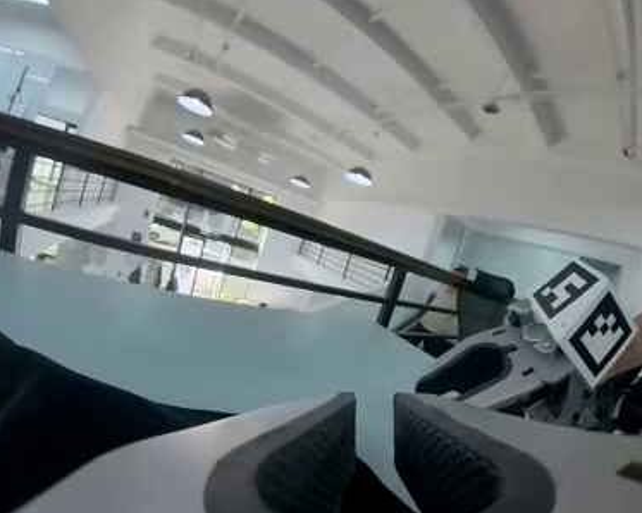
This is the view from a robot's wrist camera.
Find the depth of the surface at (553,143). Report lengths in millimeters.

3072 millimeters or so.

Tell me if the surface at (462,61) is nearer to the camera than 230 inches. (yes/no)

yes

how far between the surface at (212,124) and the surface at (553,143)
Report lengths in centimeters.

Roughly 788.4 centimeters.

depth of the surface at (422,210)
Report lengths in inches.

Roughly 208.1 inches from the viewpoint.

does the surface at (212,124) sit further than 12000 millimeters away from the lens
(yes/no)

no

